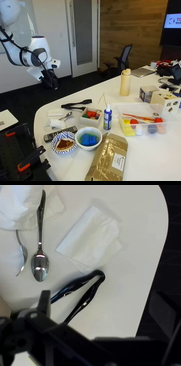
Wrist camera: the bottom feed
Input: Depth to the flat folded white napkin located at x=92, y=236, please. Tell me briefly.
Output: Maybe 15.1 inches.
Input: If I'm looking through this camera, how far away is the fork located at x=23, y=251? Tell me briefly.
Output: The camera is 14.2 inches from the fork located at x=23, y=251.
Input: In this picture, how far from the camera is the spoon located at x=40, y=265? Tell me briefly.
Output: Maybe 14.3 inches.
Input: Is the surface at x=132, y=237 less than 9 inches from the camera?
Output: no
